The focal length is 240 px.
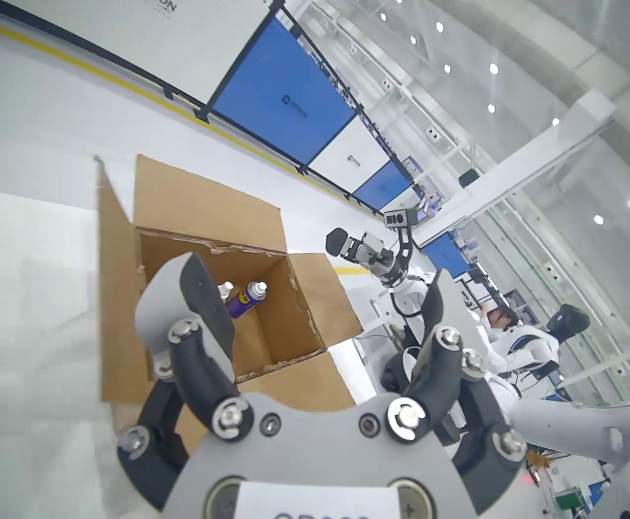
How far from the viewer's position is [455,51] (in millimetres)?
4881

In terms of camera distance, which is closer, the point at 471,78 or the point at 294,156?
the point at 294,156

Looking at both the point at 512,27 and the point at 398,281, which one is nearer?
the point at 398,281

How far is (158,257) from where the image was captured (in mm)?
371

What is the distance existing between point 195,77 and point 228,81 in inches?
10.61

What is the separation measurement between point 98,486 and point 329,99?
3.025 meters

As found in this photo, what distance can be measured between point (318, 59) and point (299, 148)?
3.134ft

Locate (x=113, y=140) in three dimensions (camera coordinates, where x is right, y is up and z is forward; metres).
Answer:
(-1.162, 0.674, 1.256)

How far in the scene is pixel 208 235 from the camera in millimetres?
397

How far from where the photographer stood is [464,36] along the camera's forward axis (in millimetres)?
4498

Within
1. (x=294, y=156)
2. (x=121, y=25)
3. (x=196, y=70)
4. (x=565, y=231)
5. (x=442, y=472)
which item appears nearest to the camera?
(x=442, y=472)

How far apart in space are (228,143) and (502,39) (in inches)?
226.35

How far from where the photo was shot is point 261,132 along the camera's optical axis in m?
2.491

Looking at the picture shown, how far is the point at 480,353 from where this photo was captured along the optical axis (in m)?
0.081

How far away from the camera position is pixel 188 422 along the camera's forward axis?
0.234 metres

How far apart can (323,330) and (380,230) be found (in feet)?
14.772

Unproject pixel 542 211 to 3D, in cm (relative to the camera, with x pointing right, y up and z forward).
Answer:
(532.6, 116.1, 529.6)

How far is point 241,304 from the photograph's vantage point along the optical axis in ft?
1.613

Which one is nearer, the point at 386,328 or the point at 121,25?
the point at 121,25

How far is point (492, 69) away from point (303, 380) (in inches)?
271.57

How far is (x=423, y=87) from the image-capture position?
5748 mm

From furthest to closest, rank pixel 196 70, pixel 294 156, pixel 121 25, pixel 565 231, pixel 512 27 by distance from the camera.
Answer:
pixel 565 231 → pixel 512 27 → pixel 294 156 → pixel 196 70 → pixel 121 25

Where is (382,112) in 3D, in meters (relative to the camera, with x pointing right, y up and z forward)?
(1.581, 3.677, 5.737)
